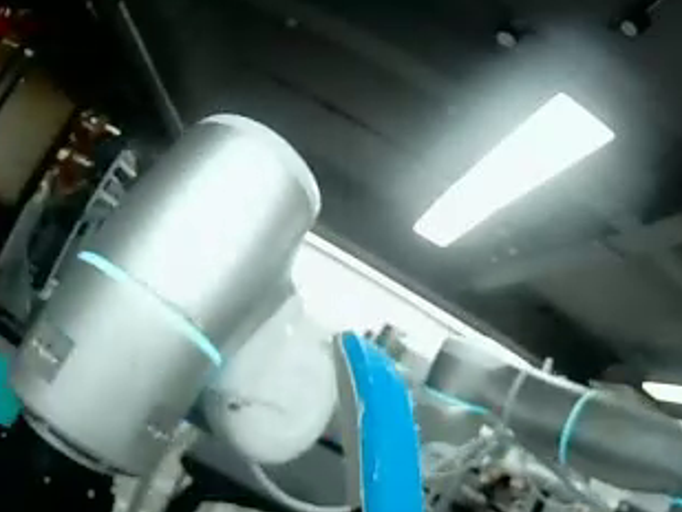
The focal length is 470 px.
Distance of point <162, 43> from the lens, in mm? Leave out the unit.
3477

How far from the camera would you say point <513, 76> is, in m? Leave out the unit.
2.300

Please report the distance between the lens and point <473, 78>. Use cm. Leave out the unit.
249.1

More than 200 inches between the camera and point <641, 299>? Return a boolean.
False

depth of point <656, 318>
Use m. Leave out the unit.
3.096

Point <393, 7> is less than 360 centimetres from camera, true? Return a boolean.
True

